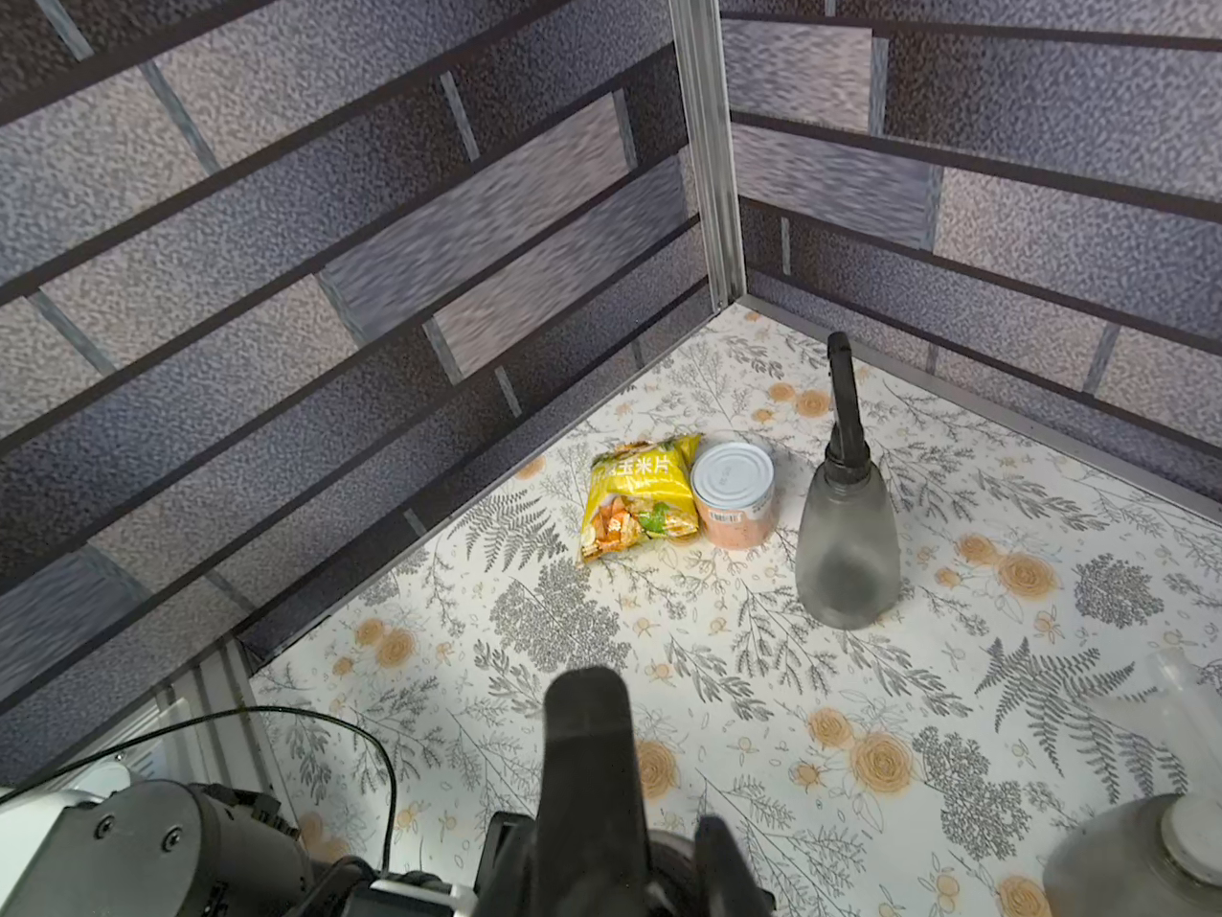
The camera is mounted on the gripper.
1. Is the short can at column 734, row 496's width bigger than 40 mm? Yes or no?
Yes
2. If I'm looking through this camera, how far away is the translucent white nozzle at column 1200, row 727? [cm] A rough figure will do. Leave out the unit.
25
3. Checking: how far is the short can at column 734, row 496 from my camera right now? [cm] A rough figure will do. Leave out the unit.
57
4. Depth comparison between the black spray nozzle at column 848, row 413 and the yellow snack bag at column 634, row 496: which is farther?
yellow snack bag
